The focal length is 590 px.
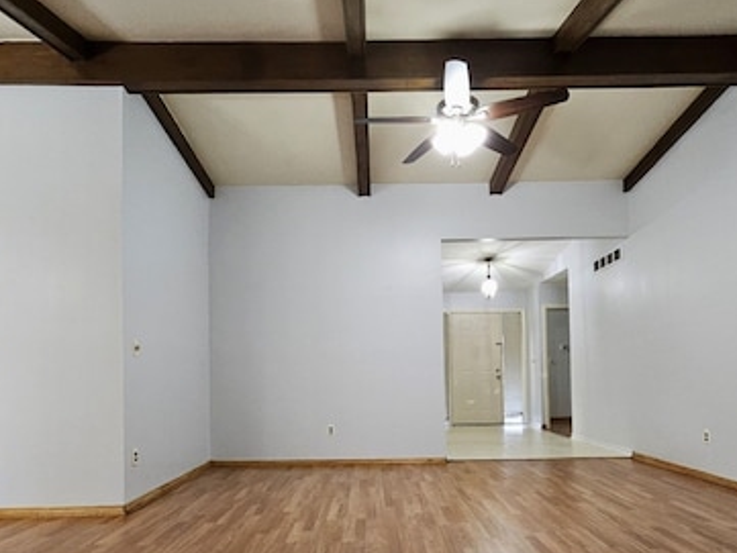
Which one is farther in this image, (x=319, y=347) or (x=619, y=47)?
(x=319, y=347)

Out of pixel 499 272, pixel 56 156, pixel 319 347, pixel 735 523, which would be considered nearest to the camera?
pixel 735 523

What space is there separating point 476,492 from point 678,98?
3.58 m

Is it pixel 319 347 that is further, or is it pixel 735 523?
pixel 319 347

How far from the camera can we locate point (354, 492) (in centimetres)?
433

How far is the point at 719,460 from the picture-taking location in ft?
14.5

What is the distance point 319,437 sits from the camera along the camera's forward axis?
5.76m

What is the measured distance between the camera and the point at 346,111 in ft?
16.6

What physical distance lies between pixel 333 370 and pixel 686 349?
3.21m

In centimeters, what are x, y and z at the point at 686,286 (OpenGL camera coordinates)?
(273, -11, -505)

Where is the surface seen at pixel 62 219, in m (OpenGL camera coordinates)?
(-2.04, 0.36, -4.05)

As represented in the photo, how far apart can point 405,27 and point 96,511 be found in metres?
3.70

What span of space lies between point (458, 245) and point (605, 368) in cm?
227

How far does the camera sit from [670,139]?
211 inches

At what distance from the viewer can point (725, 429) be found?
172 inches

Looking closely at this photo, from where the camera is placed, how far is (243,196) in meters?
6.15

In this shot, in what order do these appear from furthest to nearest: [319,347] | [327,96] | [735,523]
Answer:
[319,347] > [327,96] > [735,523]

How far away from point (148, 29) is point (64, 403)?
246 centimetres

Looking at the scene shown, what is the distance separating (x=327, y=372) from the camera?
5.86 m

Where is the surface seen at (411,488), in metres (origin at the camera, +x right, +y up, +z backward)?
(0.34, -1.67, -4.46)

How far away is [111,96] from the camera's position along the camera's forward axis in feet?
13.7

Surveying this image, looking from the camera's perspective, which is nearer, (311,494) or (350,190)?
(311,494)

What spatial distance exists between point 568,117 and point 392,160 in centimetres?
158
